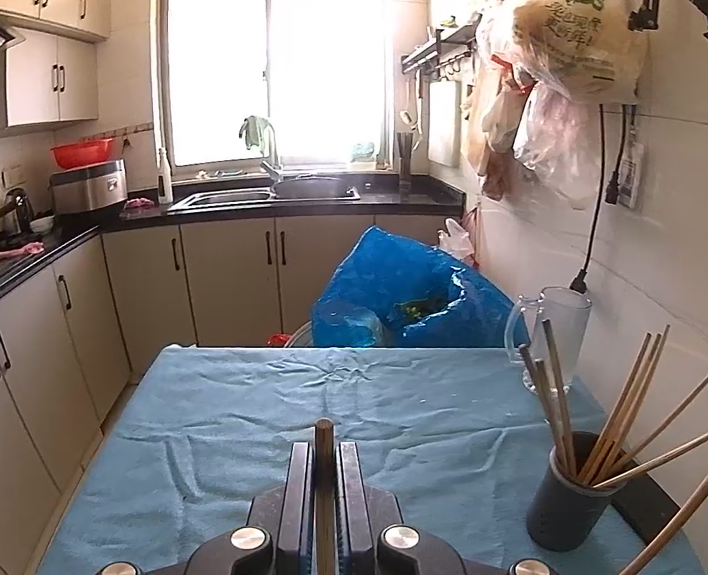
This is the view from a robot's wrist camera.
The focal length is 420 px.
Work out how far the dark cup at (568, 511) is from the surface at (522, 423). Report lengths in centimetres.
My estimate is 21.1 cm.

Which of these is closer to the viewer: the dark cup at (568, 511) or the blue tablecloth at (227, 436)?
That's the dark cup.

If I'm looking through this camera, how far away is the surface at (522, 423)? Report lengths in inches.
Depth: 20.2 in.

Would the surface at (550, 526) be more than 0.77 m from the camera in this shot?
no

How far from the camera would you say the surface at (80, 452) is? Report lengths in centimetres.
Approximately 120.1 cm.

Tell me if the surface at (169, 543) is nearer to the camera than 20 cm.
no

